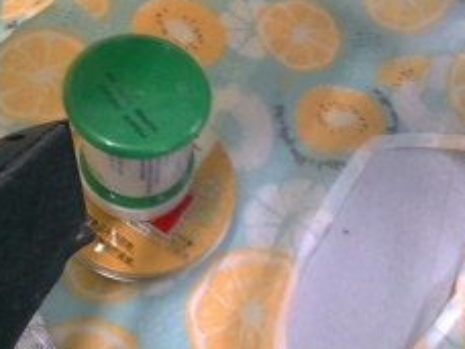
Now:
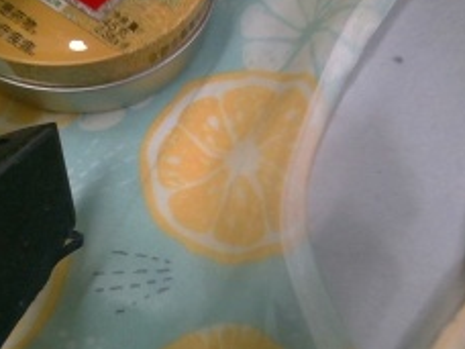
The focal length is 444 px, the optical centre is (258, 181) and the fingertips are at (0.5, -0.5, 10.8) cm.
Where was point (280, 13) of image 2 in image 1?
[269, 204]
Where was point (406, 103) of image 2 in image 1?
[351, 263]
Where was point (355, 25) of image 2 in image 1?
[318, 220]
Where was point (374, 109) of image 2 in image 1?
[330, 269]
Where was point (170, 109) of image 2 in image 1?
[202, 277]
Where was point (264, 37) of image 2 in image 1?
[260, 224]
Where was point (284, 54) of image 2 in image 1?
[273, 235]
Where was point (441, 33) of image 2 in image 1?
[373, 210]
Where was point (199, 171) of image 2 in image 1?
[223, 320]
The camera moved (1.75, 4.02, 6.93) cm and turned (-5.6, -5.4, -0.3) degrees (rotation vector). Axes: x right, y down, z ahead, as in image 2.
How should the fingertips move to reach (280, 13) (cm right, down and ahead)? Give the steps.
Match in image 1: (269, 204)
Lens distortion: small
Corrected for the turn = (269, 204) rotated by (5.6, 5.4, 0.3) degrees = (311, 161)
Shift in y = 161 − 13 = 148 px
Pixels from centre = 161 − 181 = -20 px
Depth = (focal length × move down − pixels from centre × move ahead) / shift = (444 × 4.02 − (-20) × 6.93) / 148 = (1784.88 − (-138.6)) / 148 = 1923.48 / 148 = 13.0 cm
Right of the camera = (x − centre x) × depth / focal length = (280 − 258) × 13.0 / 444 = 0.6 cm
Down from the camera = (y − centre y) × depth / focal length = (13 − 181) × 13.0 / 444 = -4.9 cm
Offset = (right, down, depth) − fingertips = (0.6, -4.9, 13.0) − (0.5, -0.5, 10.8) = (0.1, -4.4, 2.2) cm
If I closed now, would that point be between the fingertips? no
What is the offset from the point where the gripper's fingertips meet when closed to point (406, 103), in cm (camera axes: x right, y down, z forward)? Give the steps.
Match in image 1: (351, 263)
Lens distortion: small
Corrected for the turn = (351, 263) rotated by (5.6, 5.4, 0.3) degrees = (394, 221)
Shift in y = 221 − 103 = 118 px
Pixels from centre = 221 − 181 = 40 px
Depth = (focal length × move down − pixels from centre × move ahead) / shift = (444 × 4.02 − 40 × 6.93) / 118 = (1784.88 − 277.2) / 118 = 1507.68 / 118 = 12.8 cm
Right of the camera = (x − centre x) × depth / focal length = (406 − 258) × 12.8 / 444 = 4.3 cm
Down from the camera = (y − centre y) × depth / focal length = (103 − 181) × 12.8 / 444 = -2.2 cm
Offset = (right, down, depth) − fingertips = (4.3, -2.2, 12.8) − (0.5, -0.5, 10.8) = (3.8, -1.7, 2.0) cm
If I closed now, would that point be between the fingertips? no
